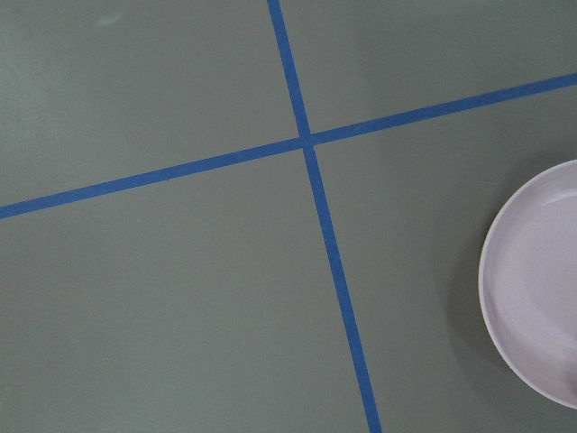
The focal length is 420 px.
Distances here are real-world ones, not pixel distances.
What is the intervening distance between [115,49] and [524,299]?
0.41m

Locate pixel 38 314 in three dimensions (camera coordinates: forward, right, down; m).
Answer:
(0.353, -0.212, 0.081)

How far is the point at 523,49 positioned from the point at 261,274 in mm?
296

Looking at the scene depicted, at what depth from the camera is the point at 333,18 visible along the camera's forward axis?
36.0 cm

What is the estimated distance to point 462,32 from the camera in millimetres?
359

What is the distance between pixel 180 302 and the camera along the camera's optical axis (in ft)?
1.16

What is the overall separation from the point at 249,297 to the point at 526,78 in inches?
11.85

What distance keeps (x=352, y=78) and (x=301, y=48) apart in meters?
0.05

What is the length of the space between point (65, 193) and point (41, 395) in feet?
0.56

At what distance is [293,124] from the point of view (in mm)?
358

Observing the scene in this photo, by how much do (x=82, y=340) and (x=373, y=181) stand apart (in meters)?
0.28

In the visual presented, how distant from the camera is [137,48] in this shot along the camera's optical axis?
1.182ft

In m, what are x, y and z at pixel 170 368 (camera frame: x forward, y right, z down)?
(0.351, -0.099, 0.126)

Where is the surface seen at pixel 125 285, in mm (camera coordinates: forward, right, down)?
(354, -137, 57)

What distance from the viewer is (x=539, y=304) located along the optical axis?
1.134 feet

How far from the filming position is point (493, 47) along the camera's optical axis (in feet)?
1.18

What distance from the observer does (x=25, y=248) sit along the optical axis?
355 mm

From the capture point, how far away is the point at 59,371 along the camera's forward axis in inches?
13.84
